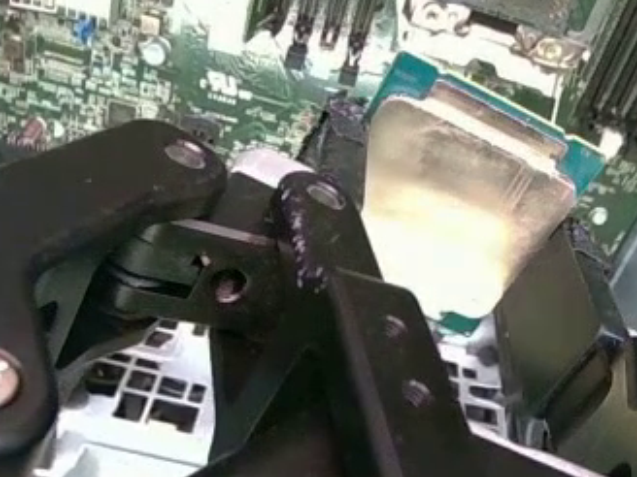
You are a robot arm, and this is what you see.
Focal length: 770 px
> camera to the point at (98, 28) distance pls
About 302 millimetres.
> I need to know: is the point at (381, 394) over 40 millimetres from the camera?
Yep.
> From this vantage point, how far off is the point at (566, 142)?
About 140 millimetres.
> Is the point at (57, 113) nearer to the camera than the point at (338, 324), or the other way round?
The point at (338, 324).
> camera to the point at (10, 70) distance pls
About 317 millimetres.
